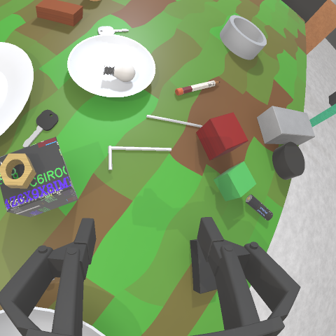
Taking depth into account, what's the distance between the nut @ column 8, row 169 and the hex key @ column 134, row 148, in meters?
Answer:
approx. 0.154 m
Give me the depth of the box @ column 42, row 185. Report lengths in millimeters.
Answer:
approx. 153 mm
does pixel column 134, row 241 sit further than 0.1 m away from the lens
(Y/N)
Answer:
Y
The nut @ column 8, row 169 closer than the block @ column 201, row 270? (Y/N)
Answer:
Y
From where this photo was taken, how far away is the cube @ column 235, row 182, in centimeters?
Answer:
approx. 26.6 cm
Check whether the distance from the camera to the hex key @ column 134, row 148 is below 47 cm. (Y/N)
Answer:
Y
